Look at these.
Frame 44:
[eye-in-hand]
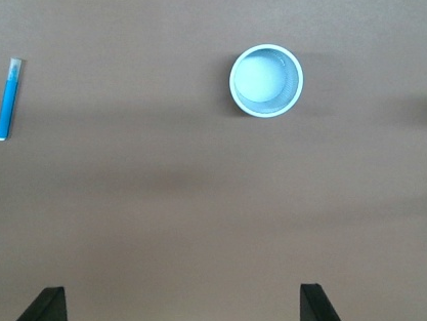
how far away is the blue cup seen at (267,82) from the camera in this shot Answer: About 23 inches from the camera.
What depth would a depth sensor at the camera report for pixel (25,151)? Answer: Roughly 25 inches from the viewpoint.
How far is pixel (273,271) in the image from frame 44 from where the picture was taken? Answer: 26 inches from the camera.
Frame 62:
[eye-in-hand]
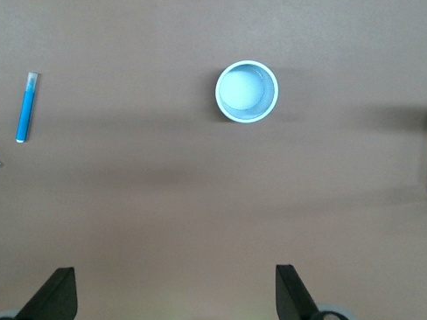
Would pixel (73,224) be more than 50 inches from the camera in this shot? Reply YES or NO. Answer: NO.
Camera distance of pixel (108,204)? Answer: Somewhere near 25 inches.
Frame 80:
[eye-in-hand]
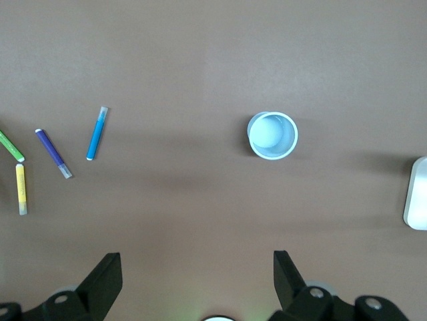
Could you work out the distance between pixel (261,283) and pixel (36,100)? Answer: The distance is about 28 inches.
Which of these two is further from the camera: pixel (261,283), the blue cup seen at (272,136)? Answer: That's pixel (261,283).
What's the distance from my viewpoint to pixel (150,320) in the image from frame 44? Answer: Approximately 28 inches.
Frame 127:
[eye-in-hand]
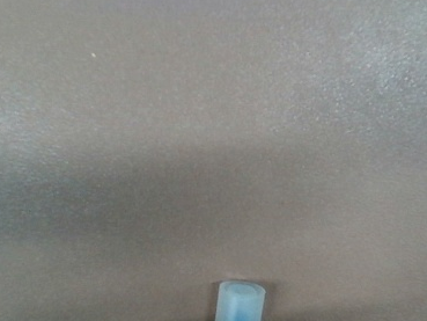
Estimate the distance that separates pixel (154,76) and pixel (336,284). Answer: That's roughly 4 inches.
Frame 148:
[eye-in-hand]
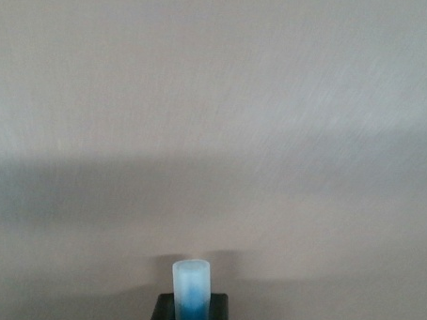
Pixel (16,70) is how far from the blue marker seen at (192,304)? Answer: Somewhere around 5 inches.
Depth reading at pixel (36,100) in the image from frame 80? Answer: 23 inches.
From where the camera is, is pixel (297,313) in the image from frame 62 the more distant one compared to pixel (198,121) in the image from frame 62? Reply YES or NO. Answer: NO.
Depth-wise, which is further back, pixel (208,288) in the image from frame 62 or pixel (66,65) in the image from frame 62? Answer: Pixel (208,288) in the image from frame 62, it's more distant.
